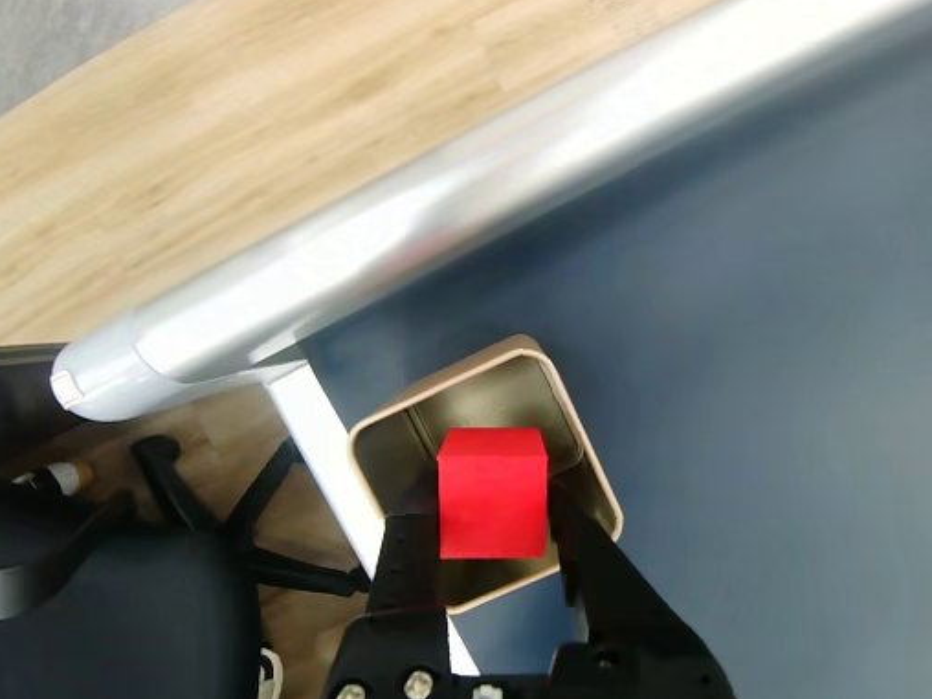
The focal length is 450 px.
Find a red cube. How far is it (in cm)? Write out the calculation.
Pixel: (490, 494)
Endpoints: (439, 493), (547, 493)
Apparent size = 547 - 439 = 108 px
Real size ≈ 3.3 cm
Distance = focal length × real size / apparent size = 450 × 3.3 / 108 = 13.8 cm
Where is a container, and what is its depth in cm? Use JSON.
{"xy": [397, 450], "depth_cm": 17.7}
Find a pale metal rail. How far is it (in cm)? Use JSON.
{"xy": [543, 153], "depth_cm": 11.4}
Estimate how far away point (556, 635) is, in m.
0.219
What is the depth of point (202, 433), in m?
1.024
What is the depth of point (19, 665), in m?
0.537
